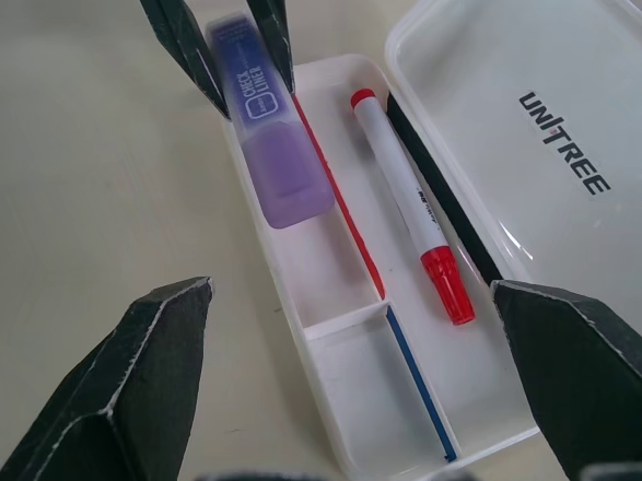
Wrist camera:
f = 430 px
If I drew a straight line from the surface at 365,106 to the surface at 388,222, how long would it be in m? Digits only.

0.063

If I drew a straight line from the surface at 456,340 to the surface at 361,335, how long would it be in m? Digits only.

0.038

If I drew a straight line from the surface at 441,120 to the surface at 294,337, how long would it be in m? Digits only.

0.125

